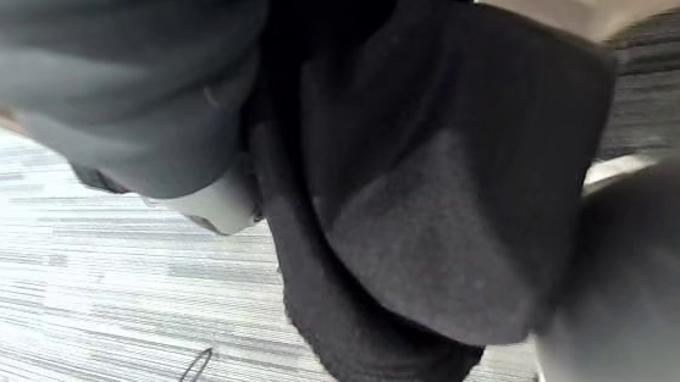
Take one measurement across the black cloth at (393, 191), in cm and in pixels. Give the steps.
Actual span: about 7.1 cm
Opposite edges: (252, 156), (573, 236)
Span in the image = sqrt((573 - 252)^2 + (236 - 156)^2) = 331 px
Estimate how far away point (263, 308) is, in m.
0.796
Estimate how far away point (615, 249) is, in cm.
10.1
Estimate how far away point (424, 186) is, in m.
0.070
